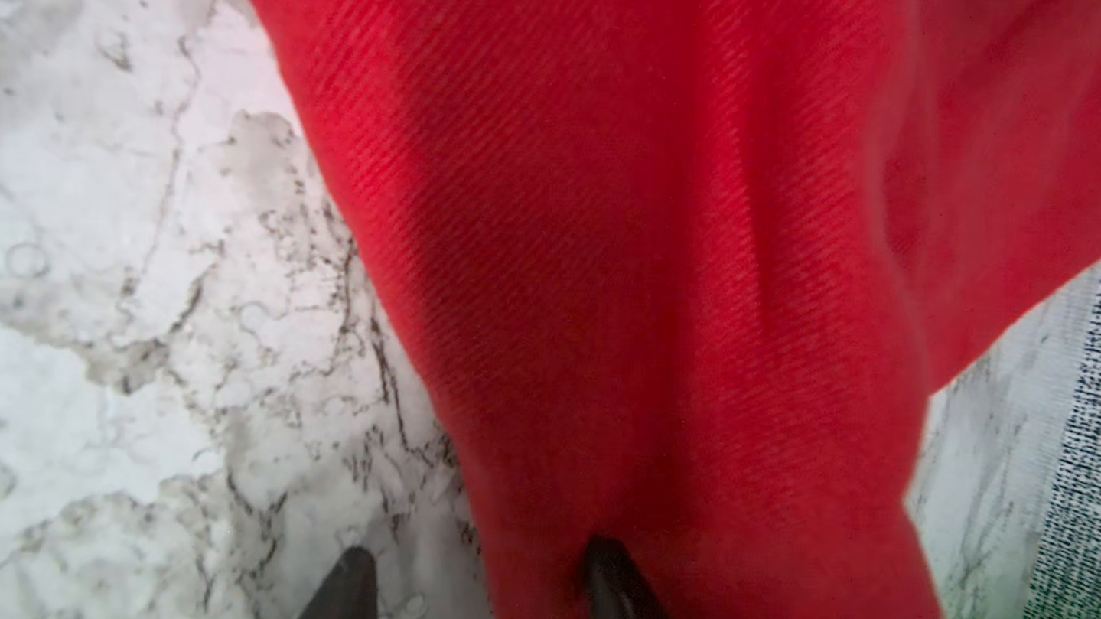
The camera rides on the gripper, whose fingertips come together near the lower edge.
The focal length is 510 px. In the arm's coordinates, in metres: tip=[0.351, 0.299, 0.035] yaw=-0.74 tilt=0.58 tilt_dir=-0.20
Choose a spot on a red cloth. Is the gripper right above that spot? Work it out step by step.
Red cloth: pixel (731, 115)
Spot straight below the gripper: (431, 511)
Error right in the image ≈ 0.033 m
Error up in the image ≈ 0.078 m
Image right, in the arm's axes = (cos(yaw), sin(yaw)) = (cos(-0.74), sin(-0.74)) = (0.738, -0.674)
Image up, in the arm's axes = (-sin(yaw), cos(yaw)) = (0.674, 0.738)
Move = error right × image right + error up × image up = 0.033 × (0.738, -0.674) + 0.078 × (0.674, 0.738) = (0.077, 0.035) m
New position = tip + move = (0.351, 0.299) + (0.077, 0.035) = (0.428, 0.334) m
Distance to move = √(0.077² + 0.035²) = 0.085 m
Lined up (within 0.02 m)? 0.085 ≥ 0.02, so no
